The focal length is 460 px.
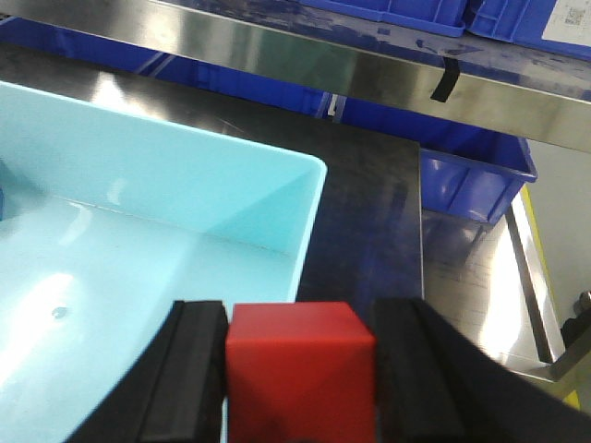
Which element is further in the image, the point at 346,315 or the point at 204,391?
the point at 346,315

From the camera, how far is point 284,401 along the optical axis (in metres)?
0.100

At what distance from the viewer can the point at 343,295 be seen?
37.3 centimetres

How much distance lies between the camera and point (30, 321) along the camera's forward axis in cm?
31.2

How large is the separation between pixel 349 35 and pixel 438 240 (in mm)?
644

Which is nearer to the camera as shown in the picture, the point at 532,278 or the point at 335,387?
the point at 335,387

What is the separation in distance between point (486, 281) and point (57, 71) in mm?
876

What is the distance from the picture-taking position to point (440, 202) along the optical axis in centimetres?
110.4

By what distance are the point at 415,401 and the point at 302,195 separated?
27.9 cm

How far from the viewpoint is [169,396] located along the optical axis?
77 millimetres

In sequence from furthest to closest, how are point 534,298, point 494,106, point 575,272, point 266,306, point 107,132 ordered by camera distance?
1. point 575,272
2. point 534,298
3. point 494,106
4. point 107,132
5. point 266,306

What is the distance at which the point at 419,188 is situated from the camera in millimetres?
498

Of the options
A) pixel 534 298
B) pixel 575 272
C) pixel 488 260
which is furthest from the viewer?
pixel 575 272

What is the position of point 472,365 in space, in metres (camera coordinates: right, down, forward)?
(0.031, 0.028, 0.081)

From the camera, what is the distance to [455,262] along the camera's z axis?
101.5cm

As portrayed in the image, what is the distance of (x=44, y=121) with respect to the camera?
35.4 centimetres

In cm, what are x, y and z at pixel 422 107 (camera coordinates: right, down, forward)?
(14.5, -11.5, 52.8)

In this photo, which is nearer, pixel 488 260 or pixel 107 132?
pixel 107 132

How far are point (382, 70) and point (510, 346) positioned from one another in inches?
24.65

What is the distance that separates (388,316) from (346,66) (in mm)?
456

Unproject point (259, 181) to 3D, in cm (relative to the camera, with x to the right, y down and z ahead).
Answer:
(-2.9, -2.0, 35.1)

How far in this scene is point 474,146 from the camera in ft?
4.147

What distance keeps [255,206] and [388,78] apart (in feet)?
0.814
